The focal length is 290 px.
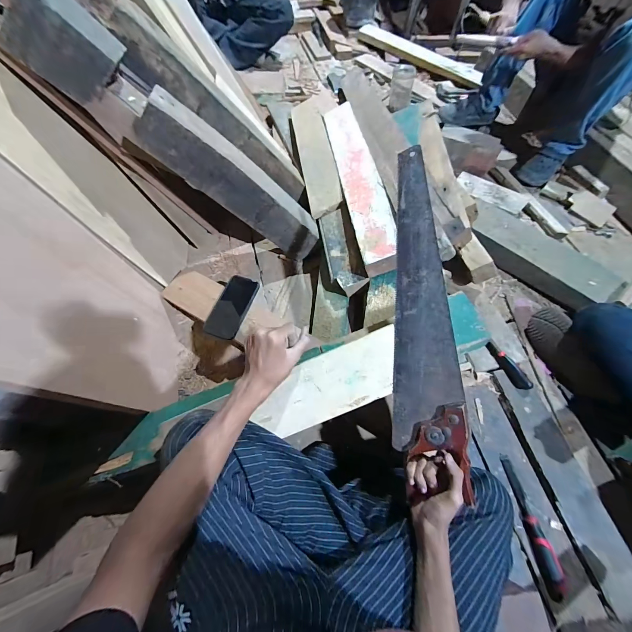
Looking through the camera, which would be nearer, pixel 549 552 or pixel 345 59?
pixel 549 552

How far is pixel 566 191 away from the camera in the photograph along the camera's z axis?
3.426 feet

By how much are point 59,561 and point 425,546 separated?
688mm

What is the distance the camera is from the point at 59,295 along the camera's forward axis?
1.502ft

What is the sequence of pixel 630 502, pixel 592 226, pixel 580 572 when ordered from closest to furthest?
pixel 580 572
pixel 630 502
pixel 592 226

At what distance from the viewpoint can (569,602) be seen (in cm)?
54.8

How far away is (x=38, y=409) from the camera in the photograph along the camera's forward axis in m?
0.656

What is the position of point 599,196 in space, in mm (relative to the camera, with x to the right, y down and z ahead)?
(1012, -425, 1026)

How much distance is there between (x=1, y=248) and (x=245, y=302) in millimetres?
407

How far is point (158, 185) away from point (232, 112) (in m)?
0.274

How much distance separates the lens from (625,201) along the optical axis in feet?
3.568

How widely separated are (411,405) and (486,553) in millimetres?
241

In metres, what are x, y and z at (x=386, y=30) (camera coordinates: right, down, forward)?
(0.380, -1.530, 1.542)

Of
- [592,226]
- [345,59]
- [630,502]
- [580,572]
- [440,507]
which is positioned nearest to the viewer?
[440,507]

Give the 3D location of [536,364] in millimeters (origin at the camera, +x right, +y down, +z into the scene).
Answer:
(593, 131, 776)

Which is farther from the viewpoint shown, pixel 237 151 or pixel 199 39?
pixel 199 39

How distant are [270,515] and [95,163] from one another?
2.709 ft

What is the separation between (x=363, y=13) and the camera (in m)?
1.426

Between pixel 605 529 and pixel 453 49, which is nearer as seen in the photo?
pixel 605 529

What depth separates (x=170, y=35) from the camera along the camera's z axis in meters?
0.688

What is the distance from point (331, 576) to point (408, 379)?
0.304m

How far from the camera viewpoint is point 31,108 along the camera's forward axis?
53.7 centimetres

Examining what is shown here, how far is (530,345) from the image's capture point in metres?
0.803
